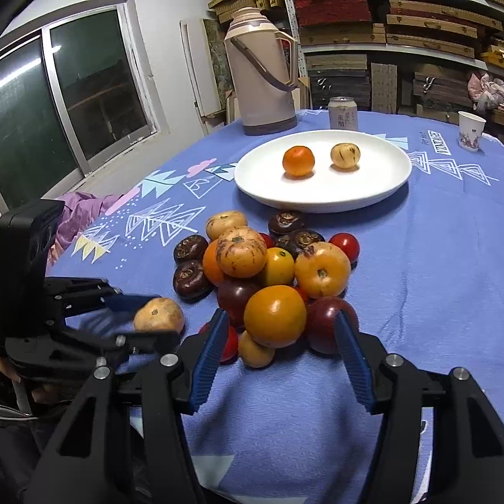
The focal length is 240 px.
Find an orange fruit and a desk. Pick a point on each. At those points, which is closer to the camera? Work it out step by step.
Orange fruit: at (275, 316), depth: about 13.0 cm
Desk: at (459, 271), depth: about 18.1 cm
Depths: 13.0 < 18.1
Closer: orange fruit
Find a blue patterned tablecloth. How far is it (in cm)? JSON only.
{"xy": [459, 248], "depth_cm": 20.1}
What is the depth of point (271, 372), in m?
0.153
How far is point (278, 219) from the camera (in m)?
0.248
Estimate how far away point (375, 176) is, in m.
0.311
